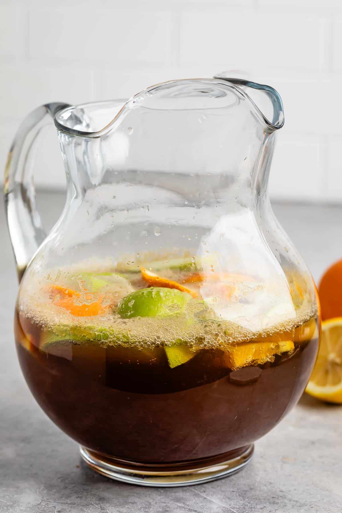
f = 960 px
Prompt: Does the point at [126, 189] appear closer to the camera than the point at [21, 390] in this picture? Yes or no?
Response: yes

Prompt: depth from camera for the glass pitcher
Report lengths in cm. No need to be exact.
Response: Its depth is about 54 centimetres.

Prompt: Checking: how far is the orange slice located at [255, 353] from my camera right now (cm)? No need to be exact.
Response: I'd say 52 centimetres.

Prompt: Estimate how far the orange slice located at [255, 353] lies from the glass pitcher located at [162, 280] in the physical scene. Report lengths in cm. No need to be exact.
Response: approx 7 centimetres

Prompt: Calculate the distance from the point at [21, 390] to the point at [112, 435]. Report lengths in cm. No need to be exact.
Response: Roughly 19 centimetres.

